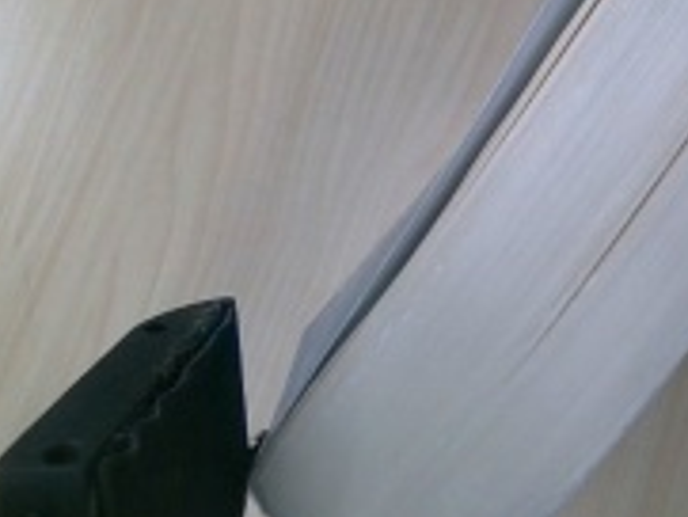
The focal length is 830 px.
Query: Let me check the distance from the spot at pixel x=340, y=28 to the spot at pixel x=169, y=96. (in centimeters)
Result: Approximately 8.3cm
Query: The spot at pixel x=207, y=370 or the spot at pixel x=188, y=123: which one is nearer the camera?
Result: The spot at pixel x=207, y=370
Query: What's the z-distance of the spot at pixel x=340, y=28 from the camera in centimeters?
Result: Approximately 38.0cm
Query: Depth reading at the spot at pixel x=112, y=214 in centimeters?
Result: Approximately 38.0cm
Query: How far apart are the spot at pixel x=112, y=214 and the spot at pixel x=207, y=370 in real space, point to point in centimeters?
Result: Approximately 30.4cm
